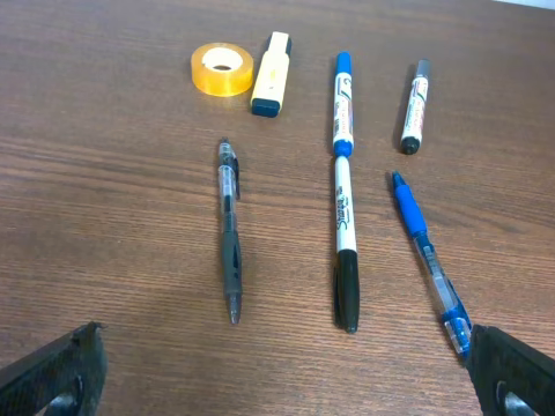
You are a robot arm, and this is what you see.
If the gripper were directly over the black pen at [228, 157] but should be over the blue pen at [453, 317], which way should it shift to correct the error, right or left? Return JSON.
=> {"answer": "right"}
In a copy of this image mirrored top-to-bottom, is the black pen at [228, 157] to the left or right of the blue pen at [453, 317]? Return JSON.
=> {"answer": "left"}
